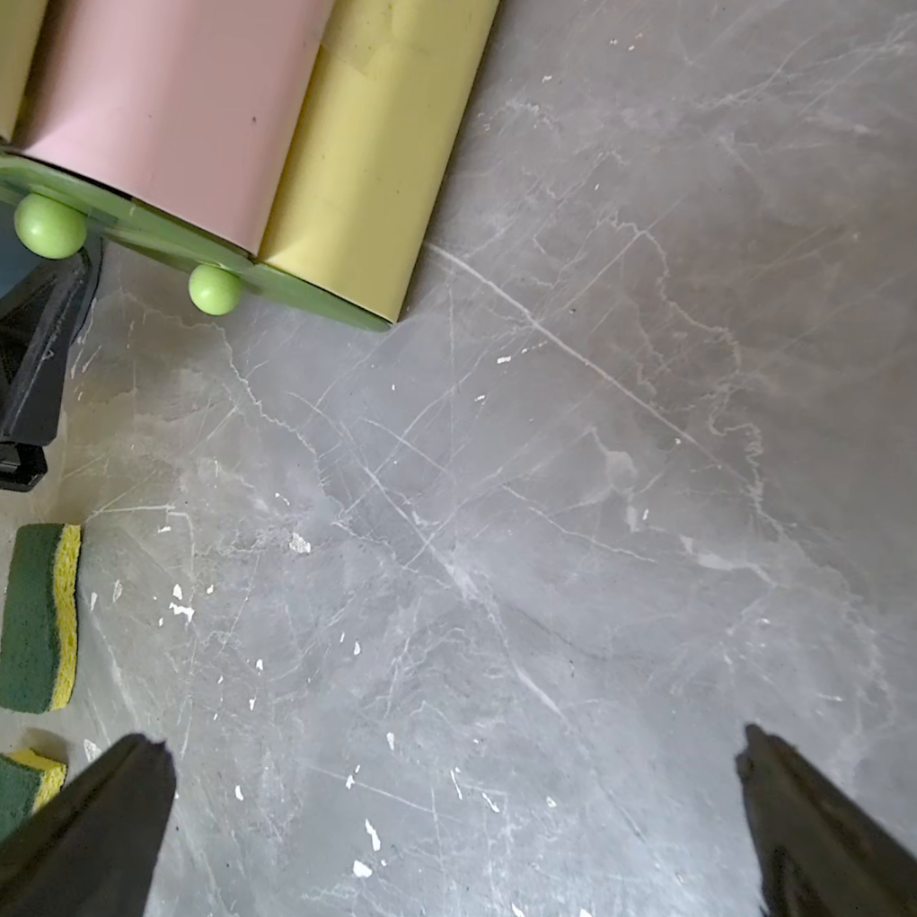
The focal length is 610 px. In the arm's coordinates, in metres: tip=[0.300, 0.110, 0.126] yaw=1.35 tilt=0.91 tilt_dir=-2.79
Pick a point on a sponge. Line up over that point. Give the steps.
Sponge: pixel (38, 630)
Going straight down, the gripper lands at: (663, 684)
Gap right in the picture ~ -0.384 m
Gap up in the picture ~ 0.004 m
Picture right, in the arm's axes = (cos(yaw), sin(yaw)) = (cos(1.35), sin(1.35)) = (0.219, 0.976)
Picture up, in the arm's axes = (-sin(yaw), cos(yaw)) = (-0.976, 0.219)
Move = gap right * picture right + gap up * picture up = -0.384 * (0.219, 0.976) + 0.004 * (-0.976, 0.219) = (-0.088, -0.374) m
Target = tip + move = (0.300, 0.110) + (-0.088, -0.374) = (0.212, -0.264) m
Distance to move = sqrt((-0.088)**2 + (-0.374)**2) = 0.384 m
Already lined up (within 0.02 m)? 0.384 >= 0.02, so no
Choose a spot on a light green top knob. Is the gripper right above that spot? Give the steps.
Light green top knob: pixel (217, 289)
Going straight down, the gripper lands at: (663, 684)
Gap right in the picture ~ -0.140 m
Gap up in the picture ~ 0.135 m
Picture right, in the arm's axes = (cos(yaw), sin(yaw)) = (cos(1.35), sin(1.35)) = (0.219, 0.976)
Picture up, in the arm's axes = (-sin(yaw), cos(yaw)) = (-0.976, 0.219)
Move = gap right * picture right + gap up * picture up = -0.140 * (0.219, 0.976) + 0.135 * (-0.976, 0.219) = (-0.162, -0.107) m
Target = tip + move = (0.300, 0.110) + (-0.162, -0.107) = (0.138, 0.003) m
Distance to move = sqrt((-0.162)**2 + (-0.107)**2) = 0.194 m
Lined up (within 0.02 m)? 0.194 >= 0.02, so no
